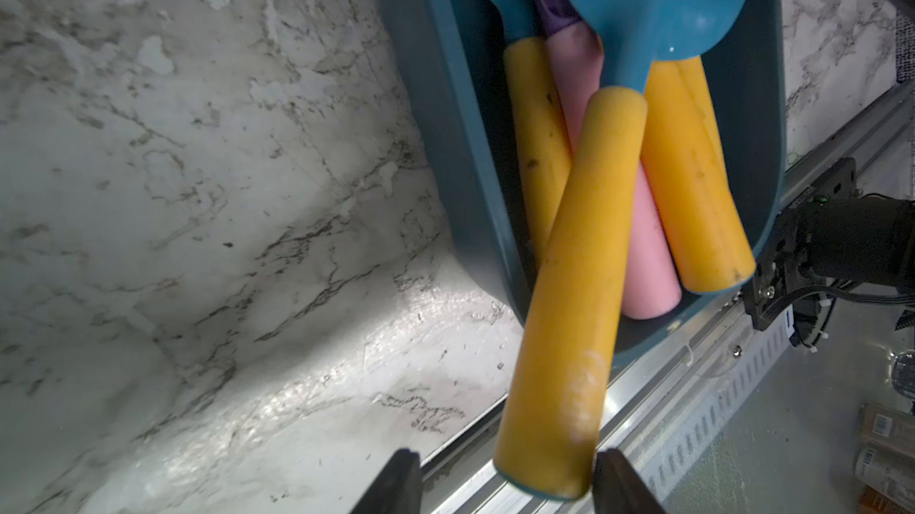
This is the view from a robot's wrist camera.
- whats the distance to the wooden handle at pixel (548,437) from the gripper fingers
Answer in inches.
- 1.0 in
